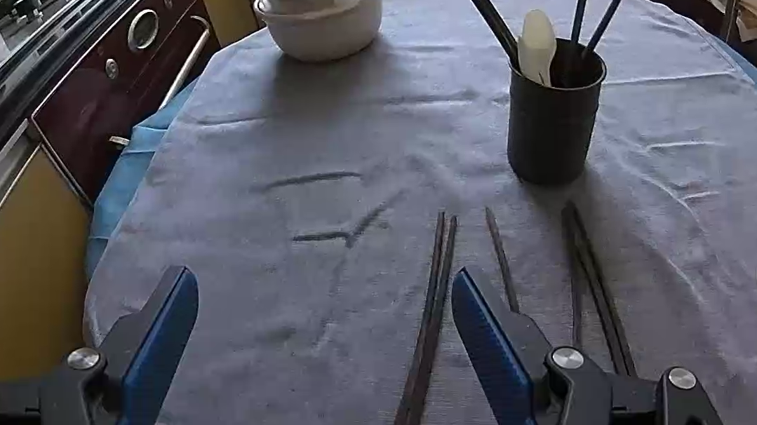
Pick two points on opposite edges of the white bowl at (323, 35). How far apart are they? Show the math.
Actual size ~ 14.8 cm
Edges: (271, 33), (381, 16)
Size in pixels = sqrt((381 - 271)**2 + (33 - 16)**2) = 111 px
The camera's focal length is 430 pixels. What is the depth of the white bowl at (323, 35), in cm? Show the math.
Distance = focal length * actual size / size in pixels = 430 * 14.8 / 111 = 57.3 cm
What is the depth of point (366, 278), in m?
0.32
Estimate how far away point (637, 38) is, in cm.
46.6
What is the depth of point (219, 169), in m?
0.45
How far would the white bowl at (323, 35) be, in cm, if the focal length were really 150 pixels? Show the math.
Distance = focal length * actual size / size in pixels = 150 * 14.8 / 111 = 20.0 cm
